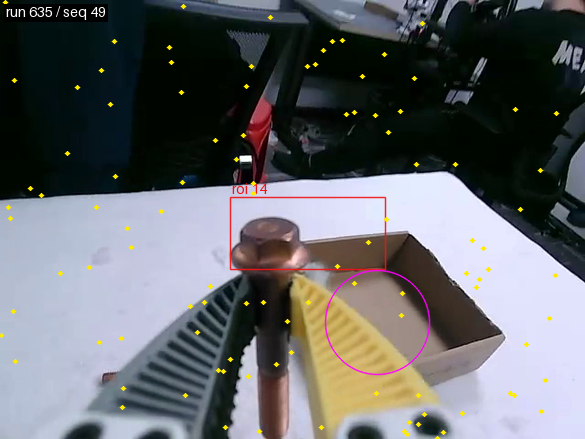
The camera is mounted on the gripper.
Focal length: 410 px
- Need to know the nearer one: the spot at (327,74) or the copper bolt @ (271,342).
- The copper bolt @ (271,342).
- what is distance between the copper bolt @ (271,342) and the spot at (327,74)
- 204.5 cm.
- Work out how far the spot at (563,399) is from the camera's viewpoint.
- 38.1 cm.
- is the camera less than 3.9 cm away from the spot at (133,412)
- No.
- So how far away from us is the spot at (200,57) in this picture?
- 54.0 cm.
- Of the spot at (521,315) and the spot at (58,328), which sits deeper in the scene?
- The spot at (521,315).
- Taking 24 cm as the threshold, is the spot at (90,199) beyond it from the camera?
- Yes.
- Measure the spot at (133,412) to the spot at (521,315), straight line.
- 48.2 cm.
